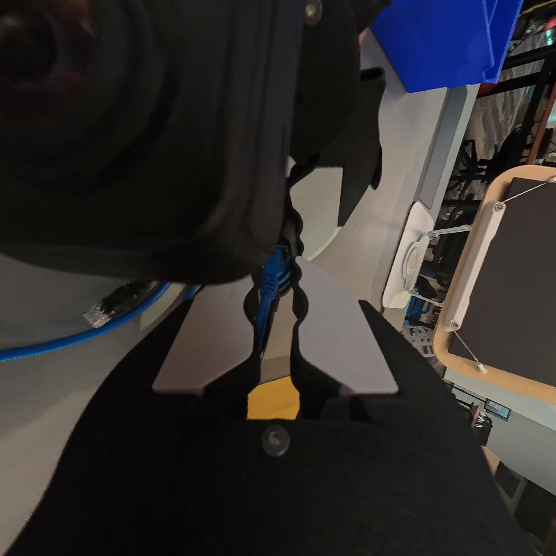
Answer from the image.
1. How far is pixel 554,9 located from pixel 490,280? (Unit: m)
1.233 m
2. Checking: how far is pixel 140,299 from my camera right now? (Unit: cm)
17.6 cm
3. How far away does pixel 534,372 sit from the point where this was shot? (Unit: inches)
14.1 in
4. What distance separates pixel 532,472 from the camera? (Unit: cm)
458.8 cm
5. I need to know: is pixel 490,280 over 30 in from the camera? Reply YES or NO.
NO
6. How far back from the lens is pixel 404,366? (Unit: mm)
69 mm
